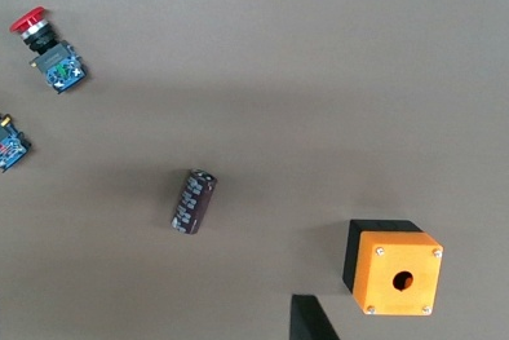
After rotating the image 180 degrees, would the red-capped at pixel (48, 48) be shown higher than the dark block at pixel (193, 201)?
Answer:
no
If the arm swaps the places of the dark block at pixel (193, 201) and the red-capped at pixel (48, 48), which way does the red-capped at pixel (48, 48) travel in the image, left or right?
Answer:
right
To stop the red-capped at pixel (48, 48) from being pushed sideways into the dark block at pixel (193, 201), which side of the red-capped at pixel (48, 48) should a stopper go on, right or left, as the camera sees it?
Answer:
right
